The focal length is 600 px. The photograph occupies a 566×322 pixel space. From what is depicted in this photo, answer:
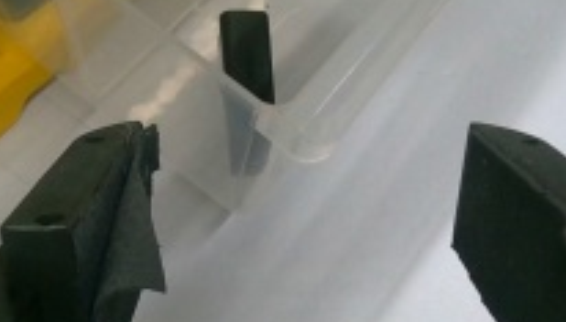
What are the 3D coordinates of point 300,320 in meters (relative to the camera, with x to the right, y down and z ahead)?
(0.006, 0.058, 0.213)

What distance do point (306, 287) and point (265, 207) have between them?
0.113ft

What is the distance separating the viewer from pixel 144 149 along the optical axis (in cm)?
11.4

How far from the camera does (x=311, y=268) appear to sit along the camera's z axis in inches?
8.72

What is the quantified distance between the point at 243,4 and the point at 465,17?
0.102 m

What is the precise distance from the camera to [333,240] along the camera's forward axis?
0.227 meters

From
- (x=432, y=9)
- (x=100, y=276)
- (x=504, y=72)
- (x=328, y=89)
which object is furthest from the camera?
(x=504, y=72)

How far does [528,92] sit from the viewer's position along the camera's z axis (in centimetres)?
26.9

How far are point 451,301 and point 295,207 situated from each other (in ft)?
0.227

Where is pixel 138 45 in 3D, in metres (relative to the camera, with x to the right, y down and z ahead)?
(-0.035, -0.027, 0.145)

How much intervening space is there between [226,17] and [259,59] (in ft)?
0.064

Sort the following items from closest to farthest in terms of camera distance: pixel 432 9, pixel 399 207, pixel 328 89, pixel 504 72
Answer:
1. pixel 328 89
2. pixel 432 9
3. pixel 399 207
4. pixel 504 72

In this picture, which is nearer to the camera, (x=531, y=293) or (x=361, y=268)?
(x=531, y=293)

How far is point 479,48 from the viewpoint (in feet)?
0.902

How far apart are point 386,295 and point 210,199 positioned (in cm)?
7.6

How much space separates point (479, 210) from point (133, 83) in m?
0.102

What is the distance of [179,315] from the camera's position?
0.682 feet

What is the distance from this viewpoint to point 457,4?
0.284 metres

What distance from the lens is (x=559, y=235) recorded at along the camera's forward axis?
0.083 metres

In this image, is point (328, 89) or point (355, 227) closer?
point (328, 89)

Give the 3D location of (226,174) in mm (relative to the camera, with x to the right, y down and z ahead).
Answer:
(-17, 4, 181)

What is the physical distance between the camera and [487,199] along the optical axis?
10.2 centimetres

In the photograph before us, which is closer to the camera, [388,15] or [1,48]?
[388,15]
